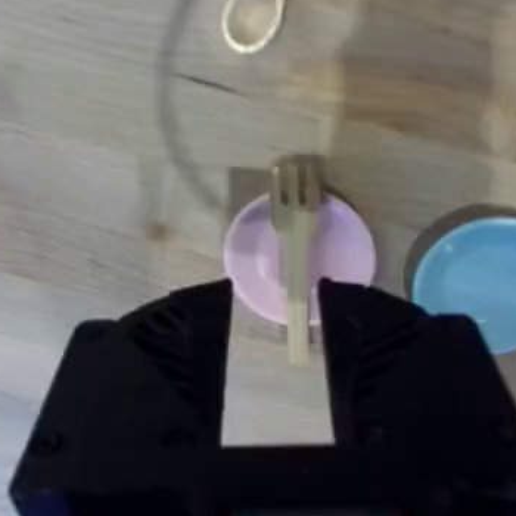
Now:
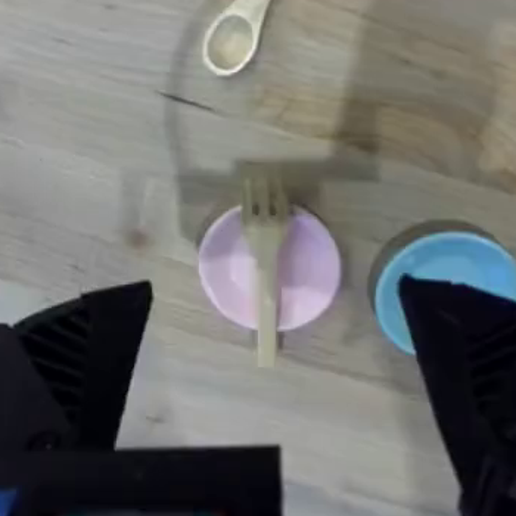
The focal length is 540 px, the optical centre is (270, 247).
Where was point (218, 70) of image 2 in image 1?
[240, 46]
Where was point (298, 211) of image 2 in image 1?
[329, 199]
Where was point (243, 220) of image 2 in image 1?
[271, 209]
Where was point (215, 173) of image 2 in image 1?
[239, 159]
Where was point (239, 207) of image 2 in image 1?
[266, 195]
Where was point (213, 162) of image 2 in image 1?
[236, 148]
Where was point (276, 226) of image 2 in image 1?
[306, 215]
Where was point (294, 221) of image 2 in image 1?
[325, 210]
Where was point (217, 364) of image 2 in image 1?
[244, 360]
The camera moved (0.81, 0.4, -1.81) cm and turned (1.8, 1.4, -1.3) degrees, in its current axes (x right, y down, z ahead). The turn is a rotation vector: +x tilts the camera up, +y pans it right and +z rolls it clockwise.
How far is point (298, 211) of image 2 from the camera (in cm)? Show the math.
In image 1: (329, 199)
Lens distortion: small
Without the rotation = (329, 199) rotated by (-1.8, -1.4, 1.3) degrees = (316, 217)
Parallax in x = 316 − 298 = 18 px
Pixels from centre = 316 − 270 = 46 px
Depth = (focal length × move right − pixels from centre × move ahead) ÷ parallax = (540 × 0.81 − 46 × (-1.81)) ÷ 18 = (437.4 − (-83.26)) ÷ 18 = 520.66 ÷ 18 = 28.9 cm
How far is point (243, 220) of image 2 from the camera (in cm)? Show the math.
In image 1: (271, 209)
Lens distortion: small
Without the rotation = (271, 209) rotated by (-1.8, -1.4, 1.3) degrees = (258, 226)
Parallax in x = 258 − 243 = 15 px
Pixels from centre = 258 − 270 = -12 px
Depth = (focal length × move right − pixels from centre × move ahead) ÷ parallax = (540 × 0.81 − (-12) × (-1.81)) ÷ 15 = (437.4 − 21.72) ÷ 15 = 415.68 ÷ 15 = 27.7 cm
